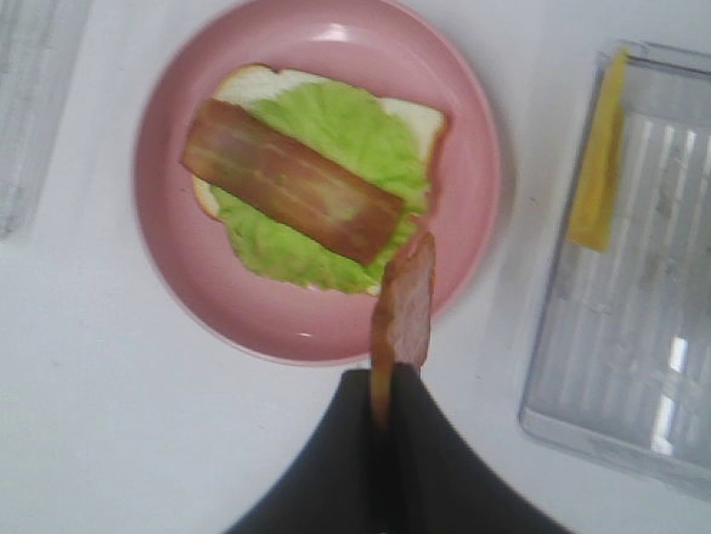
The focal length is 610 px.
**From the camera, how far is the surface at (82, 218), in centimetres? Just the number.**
38.4

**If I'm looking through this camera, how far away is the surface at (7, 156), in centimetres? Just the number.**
39.3

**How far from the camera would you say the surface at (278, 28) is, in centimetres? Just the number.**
35.9

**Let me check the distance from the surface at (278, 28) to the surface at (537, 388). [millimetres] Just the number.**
254

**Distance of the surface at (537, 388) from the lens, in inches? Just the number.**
13.1

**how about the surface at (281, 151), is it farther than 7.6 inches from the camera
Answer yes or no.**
yes

